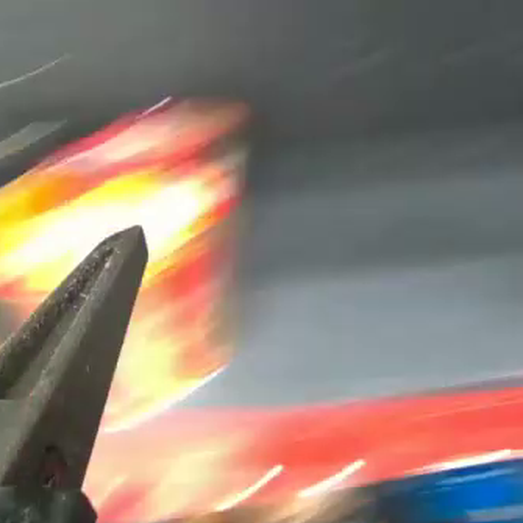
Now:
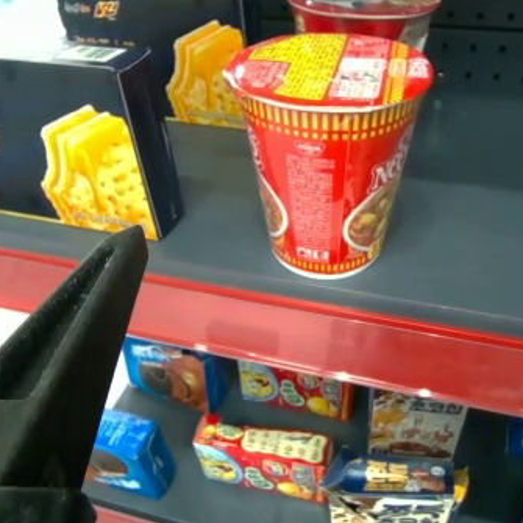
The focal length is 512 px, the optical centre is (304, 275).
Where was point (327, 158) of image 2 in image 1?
hidden
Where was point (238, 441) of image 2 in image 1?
out of view
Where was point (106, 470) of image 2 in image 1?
out of view
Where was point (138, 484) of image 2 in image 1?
out of view
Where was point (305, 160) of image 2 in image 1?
hidden
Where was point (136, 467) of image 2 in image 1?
out of view
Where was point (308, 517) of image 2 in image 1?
out of view
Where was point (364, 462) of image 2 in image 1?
out of view
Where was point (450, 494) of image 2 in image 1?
out of view
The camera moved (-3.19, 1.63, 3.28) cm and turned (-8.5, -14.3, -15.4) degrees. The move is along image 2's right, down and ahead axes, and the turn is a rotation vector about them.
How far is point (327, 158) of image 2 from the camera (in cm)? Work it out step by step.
In image 1: hidden, so can't triangulate
Estimated depth ~ 22.5 cm
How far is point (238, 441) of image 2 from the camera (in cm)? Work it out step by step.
In image 1: out of view, so can't triangulate
Estimated depth ~ 56.0 cm
